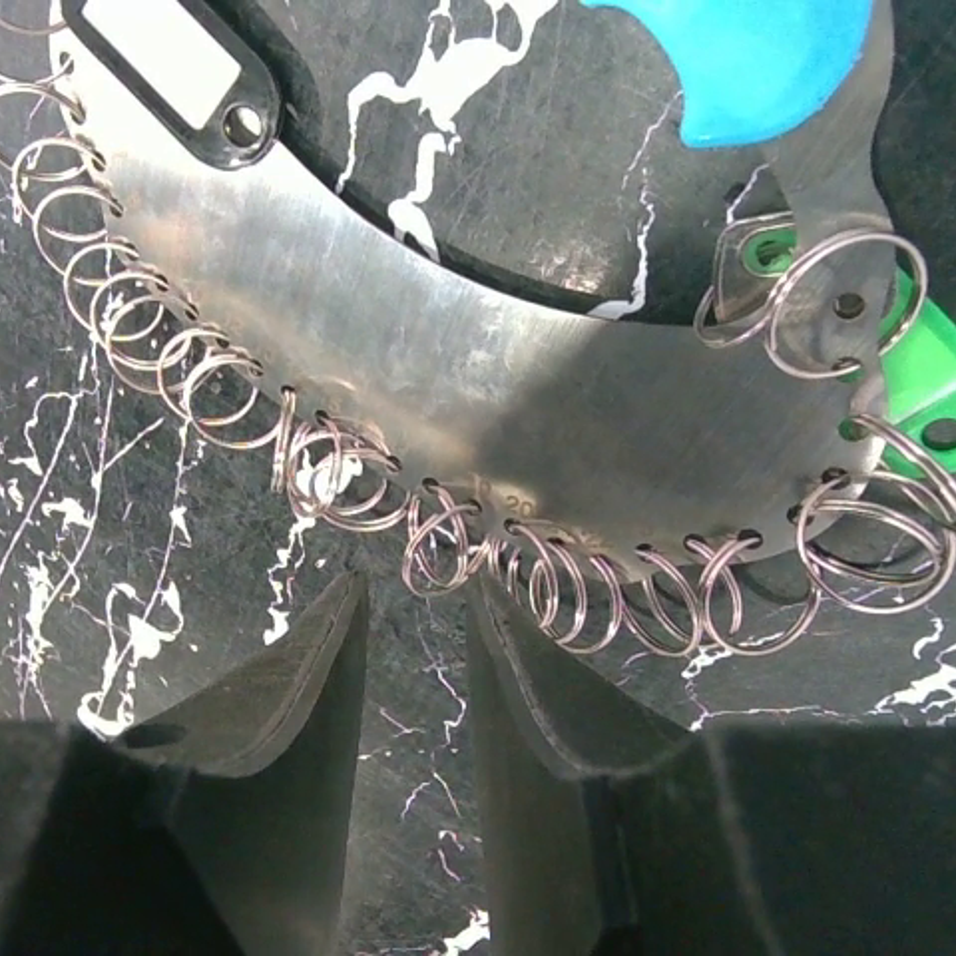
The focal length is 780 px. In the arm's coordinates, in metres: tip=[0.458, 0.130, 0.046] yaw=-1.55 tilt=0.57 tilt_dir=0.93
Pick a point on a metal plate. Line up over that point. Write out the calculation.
Metal plate: pixel (618, 433)
Spot straight below the gripper: (466, 528)
Error right in the picture ≈ 0.030 m
Error up in the picture ≈ 0.029 m
Picture right, in the arm's axes = (cos(yaw), sin(yaw)) = (cos(-1.55), sin(-1.55)) = (0.021, -1.000)
Picture up, in the arm's axes = (-sin(yaw), cos(yaw)) = (1.000, 0.021)
Move = error right × picture right + error up × picture up = 0.030 × (0.021, -1.000) + 0.029 × (1.000, 0.021) = (0.030, -0.029) m
Goal = tip + move = (0.458, 0.130) + (0.030, -0.029) = (0.488, 0.101) m
Length of the move = √(0.030² + (-0.029)²) = 0.042 m
Lined up to begin with (within 0.02 m)? 0.042 ≥ 0.02, so no
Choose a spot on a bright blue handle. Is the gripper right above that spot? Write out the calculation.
Bright blue handle: pixel (761, 64)
Spot straight below the gripper: (466, 528)
Error right in the picture ≈ 0.043 m
Error up in the picture ≈ 0.089 m
Picture right, in the arm's axes = (cos(yaw), sin(yaw)) = (cos(-1.55), sin(-1.55)) = (0.021, -1.000)
Picture up, in the arm's axes = (-sin(yaw), cos(yaw)) = (1.000, 0.021)
Move = error right × picture right + error up × picture up = 0.043 × (0.021, -1.000) + 0.089 × (1.000, 0.021) = (0.090, -0.041) m
Goal = tip + move = (0.458, 0.130) + (0.090, -0.041) = (0.548, 0.089) m
Length of the move = √(0.090² + (-0.041)²) = 0.099 m
Lined up (within 0.02 m)? 0.099 ≥ 0.02, so no
